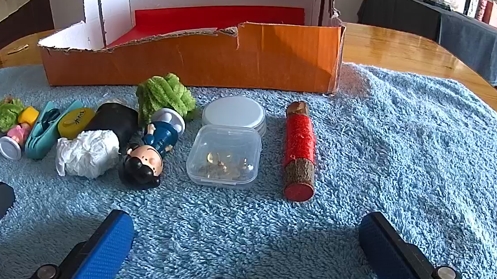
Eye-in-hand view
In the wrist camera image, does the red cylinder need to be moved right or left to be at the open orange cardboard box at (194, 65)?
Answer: left
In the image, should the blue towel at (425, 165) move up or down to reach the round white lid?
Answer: up
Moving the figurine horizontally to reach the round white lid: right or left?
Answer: right
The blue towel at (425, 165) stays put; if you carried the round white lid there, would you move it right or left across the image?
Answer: right
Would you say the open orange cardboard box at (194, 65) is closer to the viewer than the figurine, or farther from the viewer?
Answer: farther
